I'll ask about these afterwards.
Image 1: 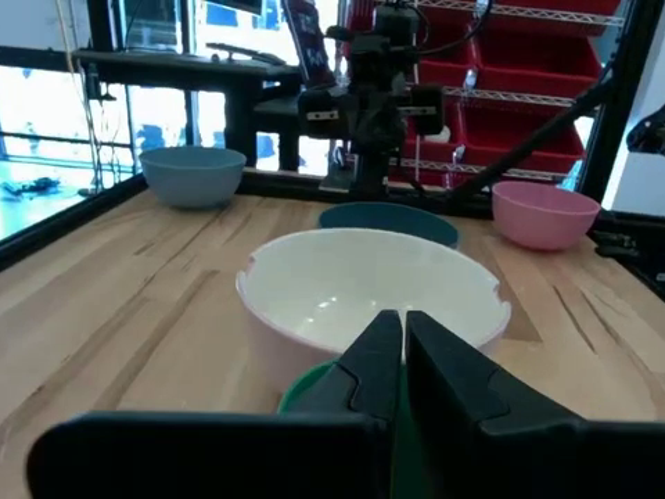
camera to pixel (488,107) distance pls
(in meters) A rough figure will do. 2.11
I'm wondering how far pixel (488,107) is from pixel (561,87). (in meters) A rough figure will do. 0.33
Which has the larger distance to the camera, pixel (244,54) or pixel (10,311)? pixel (244,54)
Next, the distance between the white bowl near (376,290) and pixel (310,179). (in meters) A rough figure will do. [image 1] 0.47
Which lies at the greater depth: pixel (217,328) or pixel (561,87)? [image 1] pixel (561,87)
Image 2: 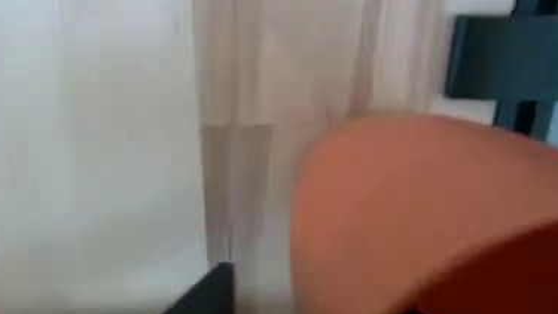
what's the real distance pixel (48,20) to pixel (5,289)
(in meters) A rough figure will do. 0.11
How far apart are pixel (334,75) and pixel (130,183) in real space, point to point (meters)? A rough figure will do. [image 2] 0.08
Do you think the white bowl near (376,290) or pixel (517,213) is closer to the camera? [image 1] white bowl near (376,290)
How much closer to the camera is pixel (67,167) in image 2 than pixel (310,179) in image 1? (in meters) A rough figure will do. 0.66
